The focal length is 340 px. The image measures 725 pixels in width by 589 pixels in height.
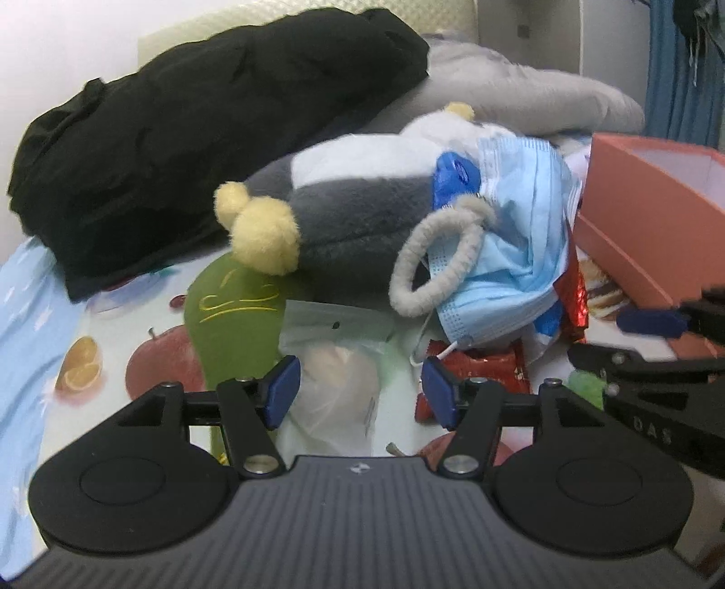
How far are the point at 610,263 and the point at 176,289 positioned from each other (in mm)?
422

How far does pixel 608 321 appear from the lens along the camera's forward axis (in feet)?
0.735

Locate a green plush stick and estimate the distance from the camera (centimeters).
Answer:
(231, 326), 19.5 centimeters

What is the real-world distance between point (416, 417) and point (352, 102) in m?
0.351

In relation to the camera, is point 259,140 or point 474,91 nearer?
point 259,140

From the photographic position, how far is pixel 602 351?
14.5 cm

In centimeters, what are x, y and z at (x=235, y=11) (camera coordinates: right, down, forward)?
(-62.2, -135.4, 118.3)

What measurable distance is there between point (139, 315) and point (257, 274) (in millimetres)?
159

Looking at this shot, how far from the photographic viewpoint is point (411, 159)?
0.239 metres

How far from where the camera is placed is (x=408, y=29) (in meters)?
0.383

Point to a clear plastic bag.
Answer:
(335, 389)

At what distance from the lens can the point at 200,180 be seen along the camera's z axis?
326mm

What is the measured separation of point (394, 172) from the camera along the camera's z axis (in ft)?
0.732

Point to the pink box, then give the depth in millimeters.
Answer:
(648, 204), 199 millimeters

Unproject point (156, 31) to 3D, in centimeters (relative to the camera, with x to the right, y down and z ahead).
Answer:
(-106.9, -131.8, 114.7)

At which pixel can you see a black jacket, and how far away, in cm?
(204, 135), 32.4 cm

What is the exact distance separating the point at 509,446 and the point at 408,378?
0.256 ft

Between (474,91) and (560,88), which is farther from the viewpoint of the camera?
(560,88)

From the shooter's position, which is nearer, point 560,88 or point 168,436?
point 168,436

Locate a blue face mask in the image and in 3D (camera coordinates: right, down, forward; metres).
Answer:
(512, 253), at (0.092, -0.019, 0.193)

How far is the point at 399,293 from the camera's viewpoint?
20.2 centimetres

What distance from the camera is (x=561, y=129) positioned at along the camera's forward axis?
0.569 meters
